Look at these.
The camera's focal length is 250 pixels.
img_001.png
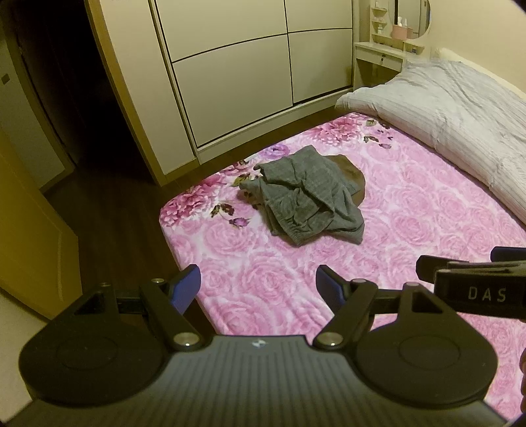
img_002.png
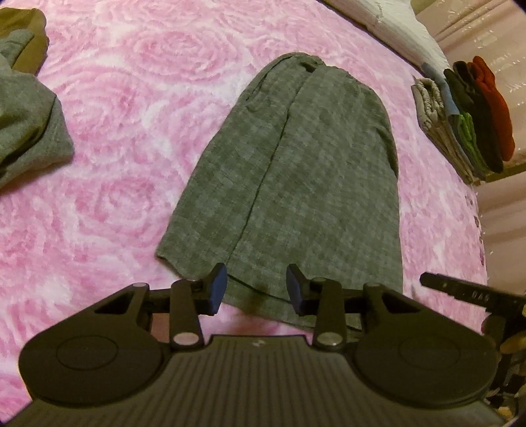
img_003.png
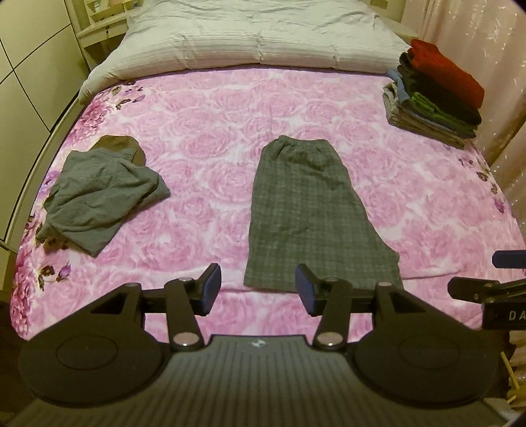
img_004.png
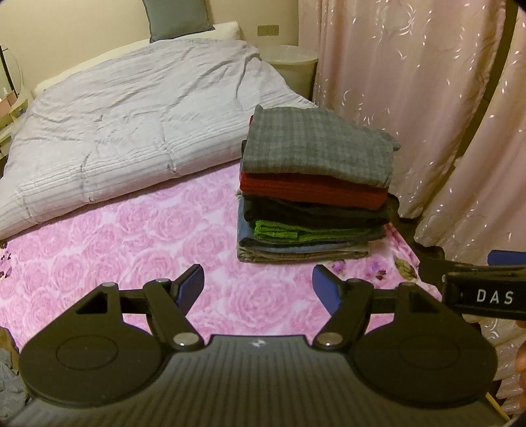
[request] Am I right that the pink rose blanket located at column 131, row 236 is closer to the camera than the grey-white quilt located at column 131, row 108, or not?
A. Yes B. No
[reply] A. Yes
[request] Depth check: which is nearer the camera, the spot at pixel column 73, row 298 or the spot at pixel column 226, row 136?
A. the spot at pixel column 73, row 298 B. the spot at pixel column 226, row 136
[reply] A. the spot at pixel column 73, row 298
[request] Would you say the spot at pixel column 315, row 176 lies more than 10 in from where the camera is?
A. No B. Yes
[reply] B. Yes
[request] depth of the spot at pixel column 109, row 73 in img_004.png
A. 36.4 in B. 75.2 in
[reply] A. 36.4 in
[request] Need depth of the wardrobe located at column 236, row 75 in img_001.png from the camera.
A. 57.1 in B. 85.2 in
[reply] A. 57.1 in
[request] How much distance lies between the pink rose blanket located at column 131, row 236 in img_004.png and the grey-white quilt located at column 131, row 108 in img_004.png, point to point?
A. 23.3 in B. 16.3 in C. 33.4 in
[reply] A. 23.3 in
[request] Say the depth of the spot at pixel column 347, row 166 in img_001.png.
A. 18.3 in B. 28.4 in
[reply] B. 28.4 in
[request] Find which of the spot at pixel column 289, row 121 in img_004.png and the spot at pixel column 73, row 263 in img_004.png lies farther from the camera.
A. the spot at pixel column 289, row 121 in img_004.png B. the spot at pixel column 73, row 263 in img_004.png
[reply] B. the spot at pixel column 73, row 263 in img_004.png
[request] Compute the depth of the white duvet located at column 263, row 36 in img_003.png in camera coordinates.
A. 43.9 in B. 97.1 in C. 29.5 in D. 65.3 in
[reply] C. 29.5 in
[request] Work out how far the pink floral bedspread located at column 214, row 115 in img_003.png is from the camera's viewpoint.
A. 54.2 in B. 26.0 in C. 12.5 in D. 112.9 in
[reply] B. 26.0 in
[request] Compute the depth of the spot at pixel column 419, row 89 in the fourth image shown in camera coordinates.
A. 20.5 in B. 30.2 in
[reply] B. 30.2 in
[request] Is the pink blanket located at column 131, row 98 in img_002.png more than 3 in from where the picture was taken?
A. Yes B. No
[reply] A. Yes
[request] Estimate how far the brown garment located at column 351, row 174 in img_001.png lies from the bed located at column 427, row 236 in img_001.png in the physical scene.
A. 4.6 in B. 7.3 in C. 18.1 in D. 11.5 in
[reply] D. 11.5 in
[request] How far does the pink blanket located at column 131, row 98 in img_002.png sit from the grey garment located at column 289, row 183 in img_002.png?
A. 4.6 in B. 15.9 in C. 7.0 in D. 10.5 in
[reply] C. 7.0 in
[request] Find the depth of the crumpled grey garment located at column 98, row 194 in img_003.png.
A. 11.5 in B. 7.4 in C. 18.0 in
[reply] C. 18.0 in
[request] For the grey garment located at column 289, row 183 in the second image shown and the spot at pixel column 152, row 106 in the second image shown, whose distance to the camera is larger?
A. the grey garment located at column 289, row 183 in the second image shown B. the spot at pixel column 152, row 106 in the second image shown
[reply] A. the grey garment located at column 289, row 183 in the second image shown
